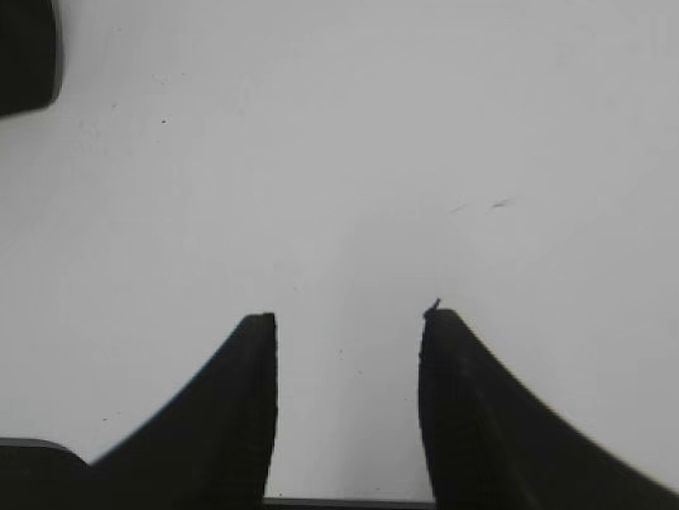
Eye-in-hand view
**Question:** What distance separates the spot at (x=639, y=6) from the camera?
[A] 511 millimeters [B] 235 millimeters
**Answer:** A

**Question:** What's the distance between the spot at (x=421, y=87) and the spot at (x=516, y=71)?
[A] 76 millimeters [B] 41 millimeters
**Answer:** A

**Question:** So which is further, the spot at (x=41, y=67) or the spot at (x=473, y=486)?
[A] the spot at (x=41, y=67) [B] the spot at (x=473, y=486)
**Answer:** A

